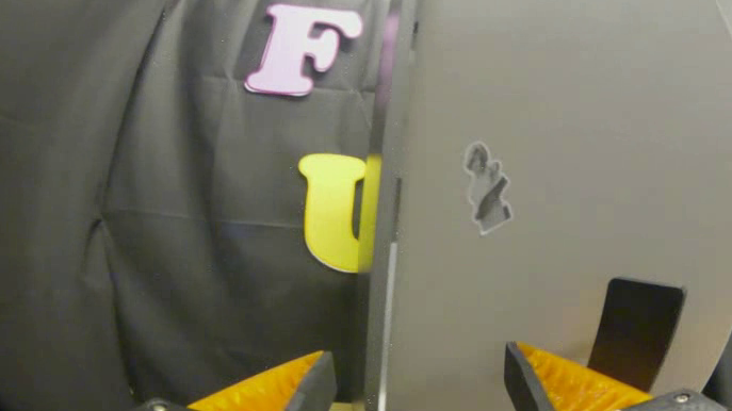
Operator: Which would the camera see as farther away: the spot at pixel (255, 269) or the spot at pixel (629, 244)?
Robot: The spot at pixel (255, 269)
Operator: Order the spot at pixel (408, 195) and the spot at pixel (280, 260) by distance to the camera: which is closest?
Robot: The spot at pixel (408, 195)
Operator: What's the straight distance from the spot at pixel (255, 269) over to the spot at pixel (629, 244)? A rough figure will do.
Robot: 86 centimetres
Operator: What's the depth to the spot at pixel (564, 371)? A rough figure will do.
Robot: 10 centimetres
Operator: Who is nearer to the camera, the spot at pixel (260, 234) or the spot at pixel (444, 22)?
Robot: The spot at pixel (444, 22)
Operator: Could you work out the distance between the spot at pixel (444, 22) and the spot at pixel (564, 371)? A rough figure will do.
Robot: 36 centimetres
